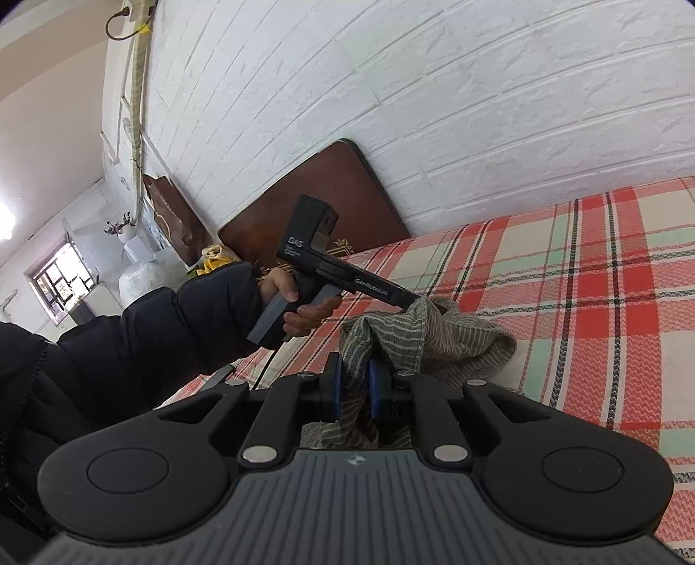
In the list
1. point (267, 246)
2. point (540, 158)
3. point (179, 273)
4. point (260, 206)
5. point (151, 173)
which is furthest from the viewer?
point (179, 273)

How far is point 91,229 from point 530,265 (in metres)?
2.823

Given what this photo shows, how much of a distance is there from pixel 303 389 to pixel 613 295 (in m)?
0.287

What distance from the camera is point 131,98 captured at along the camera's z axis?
0.870m

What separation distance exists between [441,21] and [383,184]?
1.121ft

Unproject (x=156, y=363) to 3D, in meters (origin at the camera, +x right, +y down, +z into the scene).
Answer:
(-0.255, 0.103, 0.349)

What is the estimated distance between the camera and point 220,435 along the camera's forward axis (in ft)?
0.213

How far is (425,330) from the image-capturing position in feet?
0.438

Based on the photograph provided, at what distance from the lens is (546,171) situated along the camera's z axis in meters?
0.419

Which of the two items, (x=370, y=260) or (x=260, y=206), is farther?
(x=260, y=206)

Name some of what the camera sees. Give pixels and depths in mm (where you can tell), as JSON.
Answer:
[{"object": "grey-green striped garment", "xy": [417, 335], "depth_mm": 131}, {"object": "dark brown board", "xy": [322, 196]}, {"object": "white brick-pattern wall", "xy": [435, 87], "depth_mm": 436}]

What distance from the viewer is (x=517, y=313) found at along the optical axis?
0.304 m

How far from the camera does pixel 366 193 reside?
64.9 cm

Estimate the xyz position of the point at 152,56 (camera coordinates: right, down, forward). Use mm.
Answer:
(-690, -759, 734)

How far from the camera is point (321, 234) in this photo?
0.354 m

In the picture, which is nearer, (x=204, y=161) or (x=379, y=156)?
(x=379, y=156)

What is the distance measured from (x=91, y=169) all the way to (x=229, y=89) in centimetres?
202.0

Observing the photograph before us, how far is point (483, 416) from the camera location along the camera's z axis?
0.224 feet
